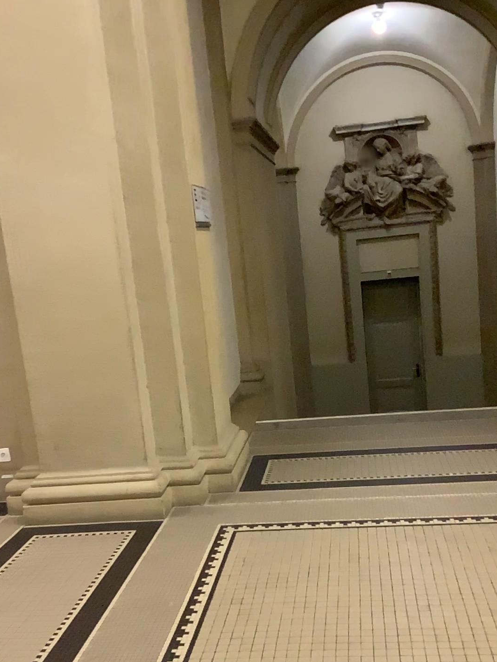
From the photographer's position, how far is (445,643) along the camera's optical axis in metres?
2.57

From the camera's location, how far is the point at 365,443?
4.93 meters

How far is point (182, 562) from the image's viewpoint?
346cm

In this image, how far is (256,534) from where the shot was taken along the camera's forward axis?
3.74 m

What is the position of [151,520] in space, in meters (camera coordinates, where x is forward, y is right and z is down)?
(4.05, -0.53, 1.04)

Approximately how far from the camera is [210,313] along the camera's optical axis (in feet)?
15.6

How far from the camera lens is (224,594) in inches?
122

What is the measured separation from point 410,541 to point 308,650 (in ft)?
3.36

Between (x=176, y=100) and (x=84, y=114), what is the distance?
611mm

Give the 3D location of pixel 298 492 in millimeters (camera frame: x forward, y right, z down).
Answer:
(4265, 290, 934)

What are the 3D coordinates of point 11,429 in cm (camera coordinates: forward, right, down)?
(463, -148, 61)

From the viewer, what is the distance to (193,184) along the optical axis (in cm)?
458

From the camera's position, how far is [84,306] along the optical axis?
13.4 ft

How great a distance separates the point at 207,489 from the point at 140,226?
158cm

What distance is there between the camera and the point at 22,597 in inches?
128

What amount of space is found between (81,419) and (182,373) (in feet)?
2.13
